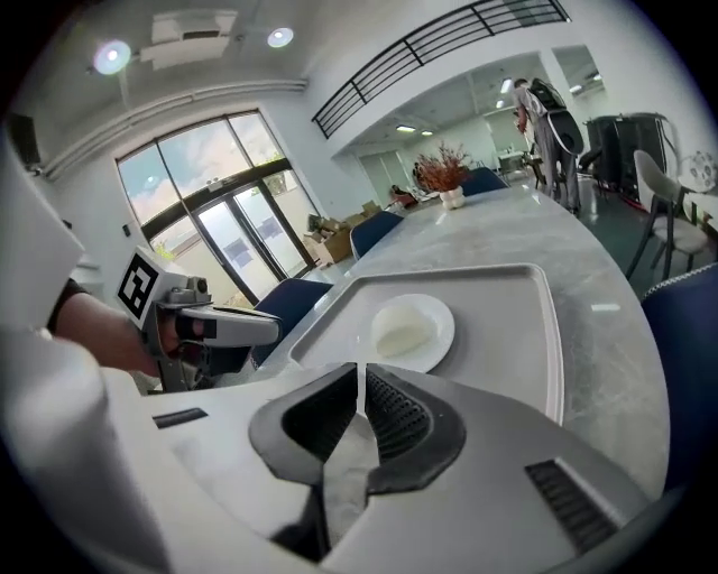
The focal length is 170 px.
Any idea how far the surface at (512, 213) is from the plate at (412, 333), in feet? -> 1.6 ft
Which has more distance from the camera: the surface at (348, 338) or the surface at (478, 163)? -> The surface at (478, 163)
